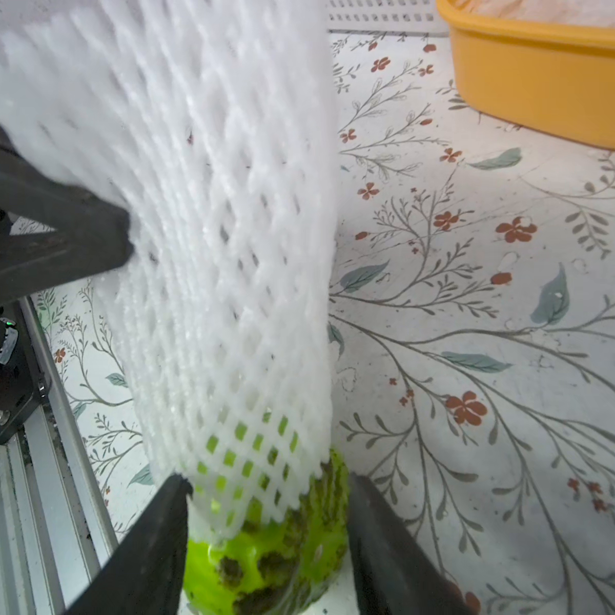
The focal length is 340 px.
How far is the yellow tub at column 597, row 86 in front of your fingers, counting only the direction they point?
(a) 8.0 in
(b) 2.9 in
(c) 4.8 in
c
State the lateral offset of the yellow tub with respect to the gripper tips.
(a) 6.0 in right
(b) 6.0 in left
a
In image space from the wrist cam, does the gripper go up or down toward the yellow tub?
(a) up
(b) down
a
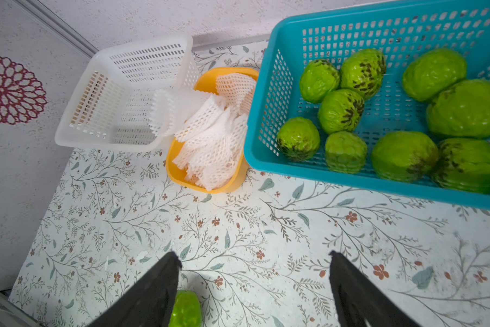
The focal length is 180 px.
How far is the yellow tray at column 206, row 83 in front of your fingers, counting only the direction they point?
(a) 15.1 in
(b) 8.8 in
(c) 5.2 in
a
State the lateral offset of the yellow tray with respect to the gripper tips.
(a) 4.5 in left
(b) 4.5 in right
a
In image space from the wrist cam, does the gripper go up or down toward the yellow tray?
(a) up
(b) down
a
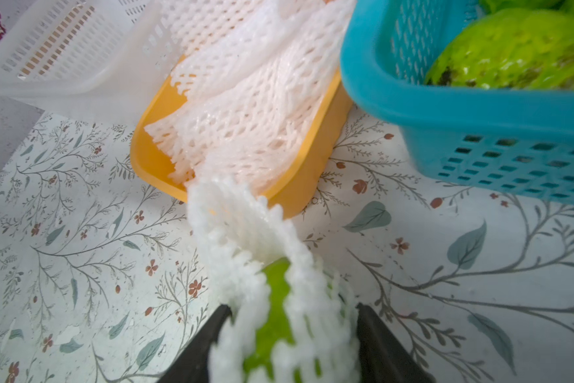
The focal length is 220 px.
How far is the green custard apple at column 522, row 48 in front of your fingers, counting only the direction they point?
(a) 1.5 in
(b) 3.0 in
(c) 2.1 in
c
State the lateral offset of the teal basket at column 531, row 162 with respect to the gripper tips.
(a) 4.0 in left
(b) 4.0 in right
b
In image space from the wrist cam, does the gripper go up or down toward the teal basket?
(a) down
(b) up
b
